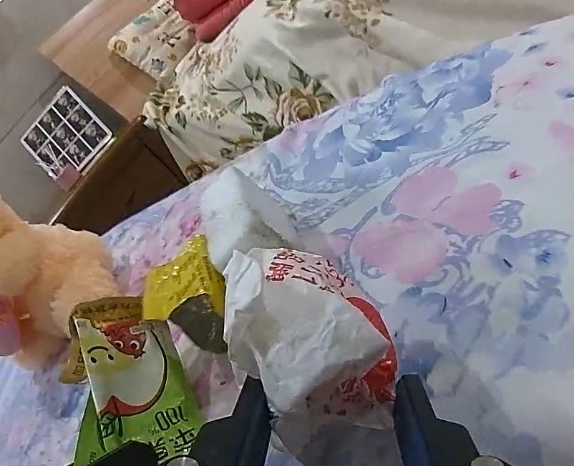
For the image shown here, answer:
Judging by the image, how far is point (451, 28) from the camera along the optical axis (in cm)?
53.9

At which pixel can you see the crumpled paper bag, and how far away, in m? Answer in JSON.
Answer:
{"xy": [313, 344], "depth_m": 0.099}

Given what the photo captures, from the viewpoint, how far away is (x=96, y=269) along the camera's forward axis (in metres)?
0.36

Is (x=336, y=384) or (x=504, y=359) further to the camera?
(x=504, y=359)

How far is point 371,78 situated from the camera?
688 mm

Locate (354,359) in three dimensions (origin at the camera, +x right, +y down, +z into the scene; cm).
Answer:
(1.5, 2.9, 9.6)

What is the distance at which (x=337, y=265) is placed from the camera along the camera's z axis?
0.681 feet

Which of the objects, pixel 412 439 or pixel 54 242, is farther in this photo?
pixel 54 242

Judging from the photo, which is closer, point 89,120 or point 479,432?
point 479,432

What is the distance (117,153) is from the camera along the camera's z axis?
120.8 cm

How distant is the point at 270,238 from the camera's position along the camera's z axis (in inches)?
7.48

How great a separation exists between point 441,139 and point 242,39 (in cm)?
80.0

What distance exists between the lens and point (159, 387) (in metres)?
0.20

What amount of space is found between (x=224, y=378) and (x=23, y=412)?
1.039 feet

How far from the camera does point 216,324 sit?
0.669ft

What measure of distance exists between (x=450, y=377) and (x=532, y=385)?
1.13 inches

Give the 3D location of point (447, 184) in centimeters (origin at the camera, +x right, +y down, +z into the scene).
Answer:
(7.5, -2.4, 19.6)

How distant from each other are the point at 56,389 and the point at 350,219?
30.8cm
